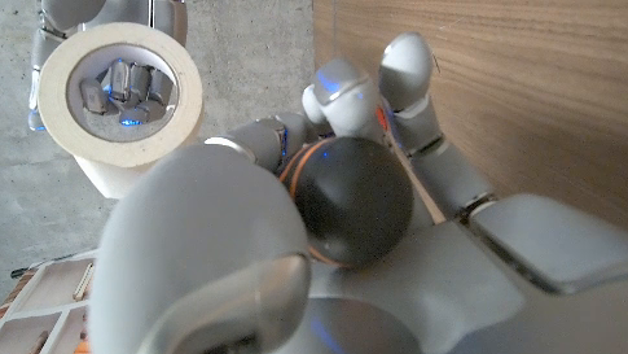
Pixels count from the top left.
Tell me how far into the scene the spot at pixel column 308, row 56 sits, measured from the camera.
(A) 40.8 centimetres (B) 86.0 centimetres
B
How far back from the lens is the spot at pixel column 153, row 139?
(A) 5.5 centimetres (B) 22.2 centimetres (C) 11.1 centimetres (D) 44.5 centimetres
B
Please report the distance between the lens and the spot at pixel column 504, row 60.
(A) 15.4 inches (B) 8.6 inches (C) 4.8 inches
B
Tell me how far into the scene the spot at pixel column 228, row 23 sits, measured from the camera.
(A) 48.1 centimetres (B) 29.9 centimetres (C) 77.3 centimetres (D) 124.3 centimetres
C
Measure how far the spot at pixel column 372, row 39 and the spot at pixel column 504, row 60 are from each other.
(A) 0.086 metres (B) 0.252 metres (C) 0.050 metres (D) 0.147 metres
B
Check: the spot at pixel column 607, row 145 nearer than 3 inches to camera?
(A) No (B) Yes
A
